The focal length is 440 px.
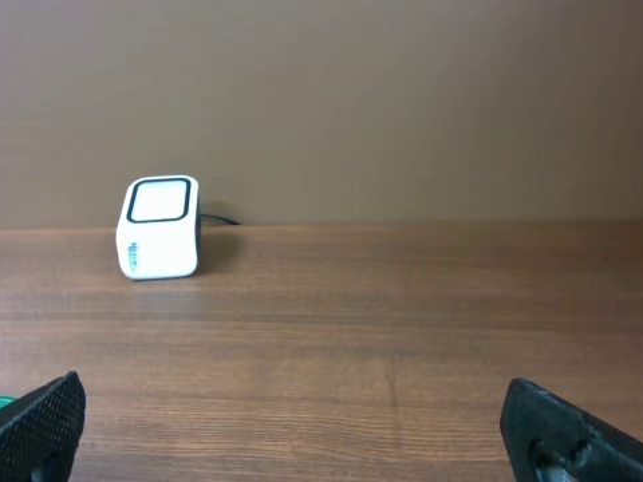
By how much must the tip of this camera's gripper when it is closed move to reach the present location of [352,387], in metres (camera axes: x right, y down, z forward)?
(0.031, 0.082, 0.254)

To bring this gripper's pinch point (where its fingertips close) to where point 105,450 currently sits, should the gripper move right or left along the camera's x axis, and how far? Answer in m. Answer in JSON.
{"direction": "left", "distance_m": 0.144}

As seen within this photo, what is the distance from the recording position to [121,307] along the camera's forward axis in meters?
0.446

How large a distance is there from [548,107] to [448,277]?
26.7 cm

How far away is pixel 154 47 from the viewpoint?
0.526 m

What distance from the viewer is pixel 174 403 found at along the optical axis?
0.329 meters

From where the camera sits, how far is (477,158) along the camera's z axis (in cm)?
59.9

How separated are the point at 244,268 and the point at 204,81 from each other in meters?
0.246

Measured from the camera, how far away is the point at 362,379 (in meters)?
0.357

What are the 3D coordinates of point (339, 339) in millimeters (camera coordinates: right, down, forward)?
(16, 91, 402)

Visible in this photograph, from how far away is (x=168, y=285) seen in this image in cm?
48.5

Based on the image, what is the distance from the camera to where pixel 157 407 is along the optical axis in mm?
326

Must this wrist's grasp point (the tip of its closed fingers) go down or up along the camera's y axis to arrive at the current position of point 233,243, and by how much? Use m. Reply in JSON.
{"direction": "up", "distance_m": 0.032}

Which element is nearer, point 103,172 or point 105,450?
point 105,450

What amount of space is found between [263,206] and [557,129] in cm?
40.7

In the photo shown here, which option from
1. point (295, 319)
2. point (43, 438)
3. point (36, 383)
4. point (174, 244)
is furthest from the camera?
point (174, 244)

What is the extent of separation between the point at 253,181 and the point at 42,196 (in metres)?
0.316

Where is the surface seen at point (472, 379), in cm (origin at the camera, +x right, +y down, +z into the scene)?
(12.1, 11.2, 35.9)

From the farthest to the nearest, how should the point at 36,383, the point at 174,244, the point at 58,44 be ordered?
1. the point at 58,44
2. the point at 174,244
3. the point at 36,383

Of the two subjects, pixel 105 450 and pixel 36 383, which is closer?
pixel 105 450

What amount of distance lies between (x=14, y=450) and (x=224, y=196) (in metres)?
0.565

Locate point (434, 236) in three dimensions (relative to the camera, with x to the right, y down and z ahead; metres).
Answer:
(0.151, -0.006, 0.597)

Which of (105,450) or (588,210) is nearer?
(105,450)

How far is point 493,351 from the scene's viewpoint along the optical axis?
39.0 cm

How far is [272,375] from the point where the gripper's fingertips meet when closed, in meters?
0.278

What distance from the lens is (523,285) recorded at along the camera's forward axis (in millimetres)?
486

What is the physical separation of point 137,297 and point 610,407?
43.9 centimetres
